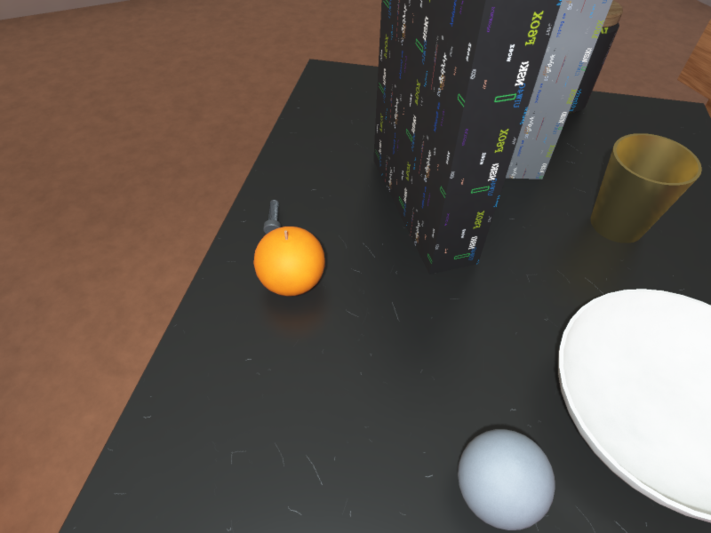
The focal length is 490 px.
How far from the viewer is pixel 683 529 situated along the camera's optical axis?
36.2 cm

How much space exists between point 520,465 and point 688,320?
240 millimetres

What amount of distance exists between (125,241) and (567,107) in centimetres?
159.5

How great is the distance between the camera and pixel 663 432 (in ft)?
1.330

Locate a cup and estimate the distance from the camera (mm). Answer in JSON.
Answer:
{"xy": [637, 194], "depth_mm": 488}

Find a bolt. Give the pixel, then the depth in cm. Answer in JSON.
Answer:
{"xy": [272, 218], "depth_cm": 54.7}

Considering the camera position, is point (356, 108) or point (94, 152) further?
point (94, 152)

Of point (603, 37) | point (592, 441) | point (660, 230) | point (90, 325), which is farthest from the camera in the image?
point (90, 325)

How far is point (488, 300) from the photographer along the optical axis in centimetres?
49.5

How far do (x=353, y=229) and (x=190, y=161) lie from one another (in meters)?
1.668

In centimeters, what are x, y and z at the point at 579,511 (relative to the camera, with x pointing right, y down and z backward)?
(17.0, 18.5, -37.0)

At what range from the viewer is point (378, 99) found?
562mm

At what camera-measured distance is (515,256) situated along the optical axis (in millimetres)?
533

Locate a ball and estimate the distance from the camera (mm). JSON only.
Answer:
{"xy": [506, 480], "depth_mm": 322}

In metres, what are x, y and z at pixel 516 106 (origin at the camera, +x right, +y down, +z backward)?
(0.124, -0.123, -0.376)

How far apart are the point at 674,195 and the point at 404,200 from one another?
10.48 inches

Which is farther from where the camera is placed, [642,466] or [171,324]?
[171,324]

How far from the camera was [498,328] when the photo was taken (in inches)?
18.65

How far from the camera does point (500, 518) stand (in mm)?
325

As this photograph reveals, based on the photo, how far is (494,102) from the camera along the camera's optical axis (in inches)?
14.45
